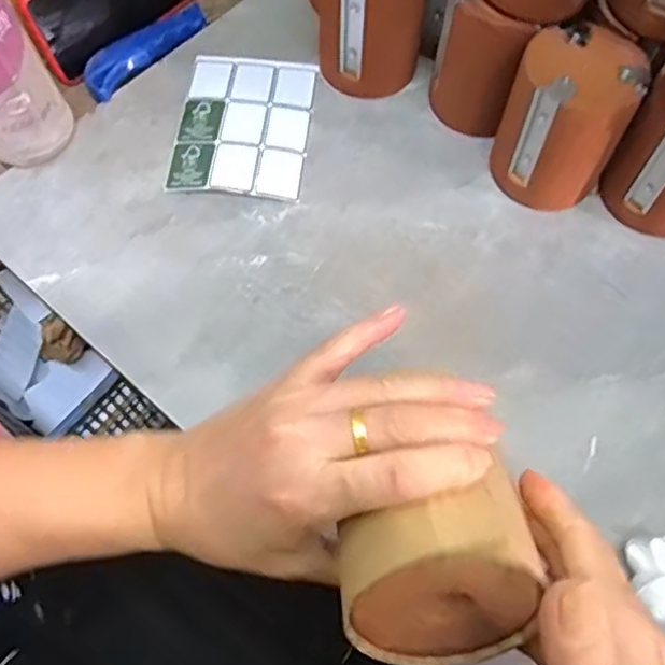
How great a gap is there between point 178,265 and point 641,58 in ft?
1.086

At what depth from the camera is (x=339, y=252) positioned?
0.481m

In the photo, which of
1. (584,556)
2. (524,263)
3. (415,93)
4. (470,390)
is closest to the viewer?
(584,556)

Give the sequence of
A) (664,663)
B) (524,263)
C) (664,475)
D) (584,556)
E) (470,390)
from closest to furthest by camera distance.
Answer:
1. (664,663)
2. (584,556)
3. (470,390)
4. (664,475)
5. (524,263)

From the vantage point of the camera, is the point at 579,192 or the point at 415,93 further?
the point at 415,93

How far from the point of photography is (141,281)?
0.466 meters

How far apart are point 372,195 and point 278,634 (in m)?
0.346

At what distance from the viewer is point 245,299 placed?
0.464 m

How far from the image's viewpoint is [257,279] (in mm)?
472

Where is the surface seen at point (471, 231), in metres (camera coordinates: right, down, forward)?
(0.100, -0.072, 0.488)

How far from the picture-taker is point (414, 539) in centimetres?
25.8

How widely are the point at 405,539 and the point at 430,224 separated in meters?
0.281

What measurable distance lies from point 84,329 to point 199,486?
0.195 meters

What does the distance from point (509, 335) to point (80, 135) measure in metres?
0.354

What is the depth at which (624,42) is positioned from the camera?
0.436 meters

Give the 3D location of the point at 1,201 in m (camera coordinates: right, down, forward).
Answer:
(-0.243, -0.096, 0.499)

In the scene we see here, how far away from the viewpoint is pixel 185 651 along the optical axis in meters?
0.528

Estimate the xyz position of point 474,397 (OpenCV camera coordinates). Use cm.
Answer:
(6.5, 3.0, 31.1)

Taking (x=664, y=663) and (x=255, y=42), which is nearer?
(x=664, y=663)

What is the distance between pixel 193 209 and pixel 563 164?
261 mm

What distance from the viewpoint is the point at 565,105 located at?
1.369 ft

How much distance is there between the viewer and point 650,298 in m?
0.464

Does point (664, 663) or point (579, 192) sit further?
point (579, 192)
